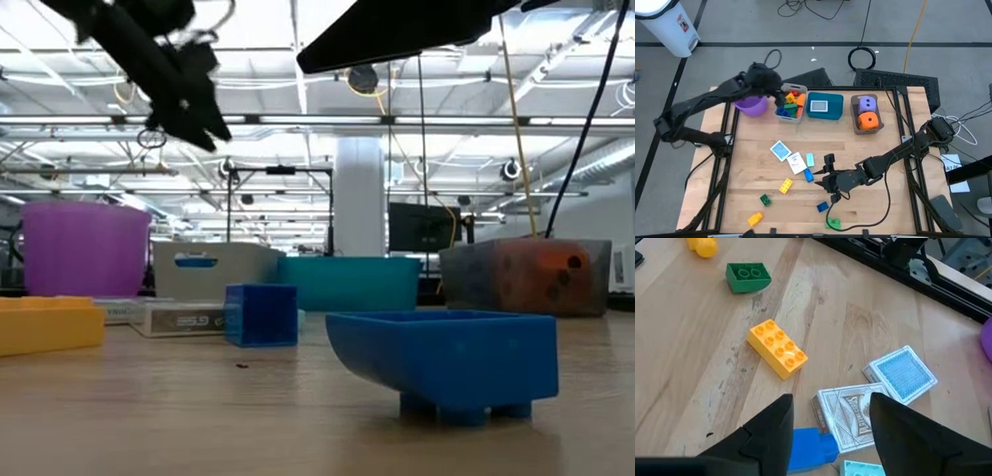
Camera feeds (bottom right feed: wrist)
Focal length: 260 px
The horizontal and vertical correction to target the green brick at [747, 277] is 8.2 centimetres to the left and 3.5 centimetres up.
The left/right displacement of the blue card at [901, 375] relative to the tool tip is 11.0 centimetres to the right.
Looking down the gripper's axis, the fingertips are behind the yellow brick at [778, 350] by 16.1 centimetres.
